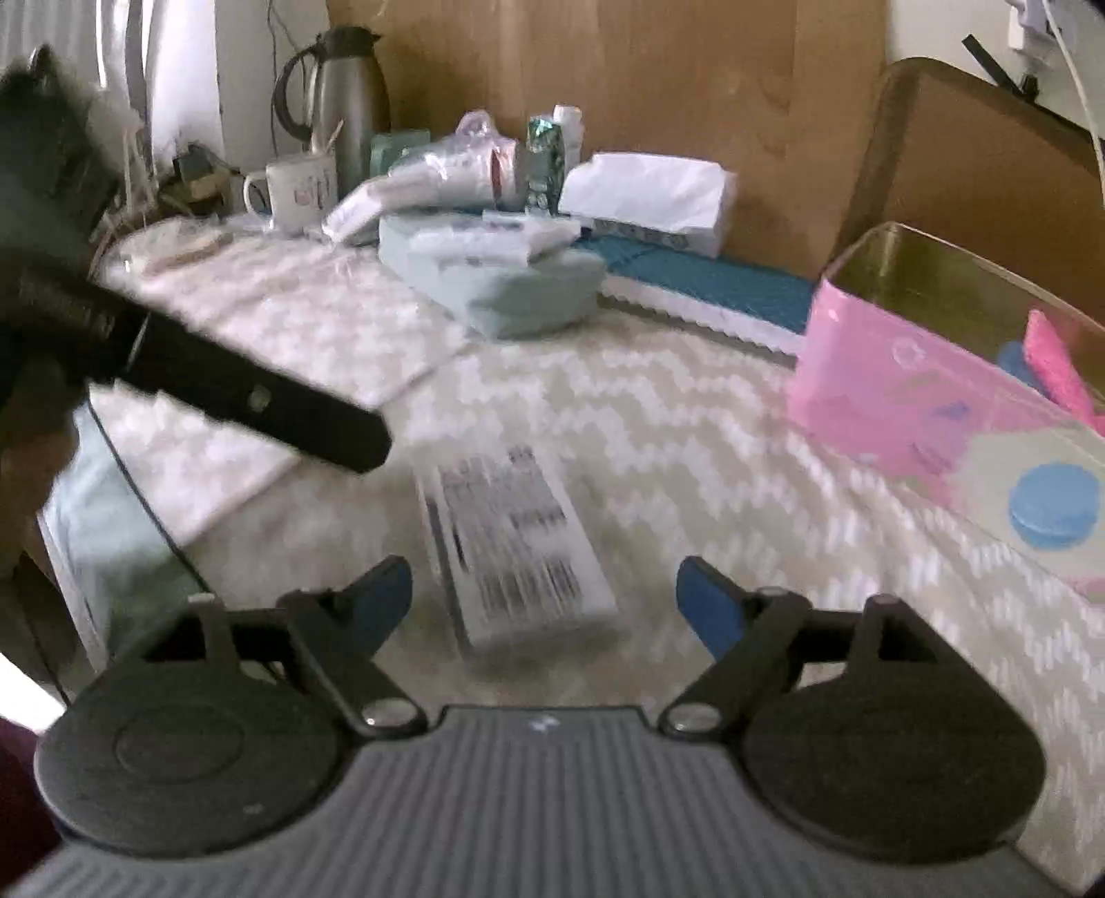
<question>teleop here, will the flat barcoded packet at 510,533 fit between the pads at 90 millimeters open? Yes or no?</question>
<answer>yes</answer>
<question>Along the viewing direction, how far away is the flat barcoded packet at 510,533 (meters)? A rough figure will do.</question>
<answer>0.17</answer>
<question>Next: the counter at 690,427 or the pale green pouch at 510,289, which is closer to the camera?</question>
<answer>counter</answer>
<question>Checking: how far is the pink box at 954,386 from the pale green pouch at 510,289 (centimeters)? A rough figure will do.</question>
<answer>22</answer>
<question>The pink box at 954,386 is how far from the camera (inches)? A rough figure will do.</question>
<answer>6</answer>
